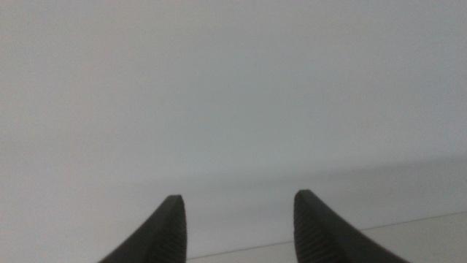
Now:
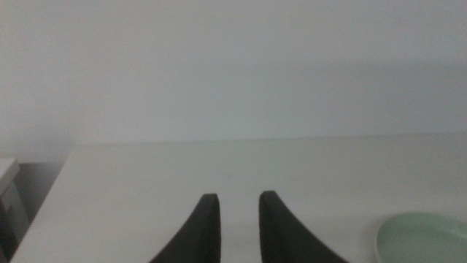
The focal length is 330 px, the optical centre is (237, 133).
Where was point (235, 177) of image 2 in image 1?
out of view
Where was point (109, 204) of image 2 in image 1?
out of view
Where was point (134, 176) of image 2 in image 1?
out of view
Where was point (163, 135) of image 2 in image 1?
out of view
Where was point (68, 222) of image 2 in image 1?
out of view
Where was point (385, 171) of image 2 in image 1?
out of view
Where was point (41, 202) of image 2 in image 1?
out of view
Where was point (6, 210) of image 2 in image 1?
out of view
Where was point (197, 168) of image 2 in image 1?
out of view
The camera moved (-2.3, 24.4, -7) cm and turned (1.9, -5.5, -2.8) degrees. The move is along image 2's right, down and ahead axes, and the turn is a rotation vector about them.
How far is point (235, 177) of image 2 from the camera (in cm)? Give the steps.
Match in image 1: out of view, so can't triangulate
Depth: about 56.7 cm
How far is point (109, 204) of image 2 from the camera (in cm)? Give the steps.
Match in image 1: out of view, so can't triangulate
Depth: about 49.8 cm
